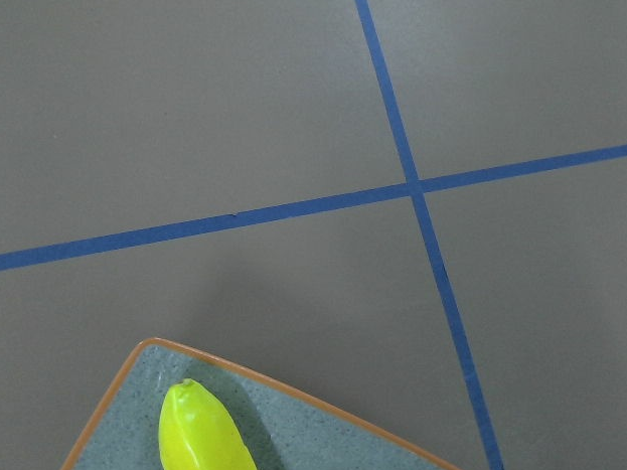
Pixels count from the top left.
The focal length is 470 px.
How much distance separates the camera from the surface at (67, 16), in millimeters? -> 327 millimeters.
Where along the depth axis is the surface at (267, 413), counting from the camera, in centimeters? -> 24.1 centimeters.
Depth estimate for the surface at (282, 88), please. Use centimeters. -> 34.7 centimeters.
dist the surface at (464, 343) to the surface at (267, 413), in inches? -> 6.3 inches.
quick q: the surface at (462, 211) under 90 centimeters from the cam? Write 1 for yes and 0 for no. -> 1
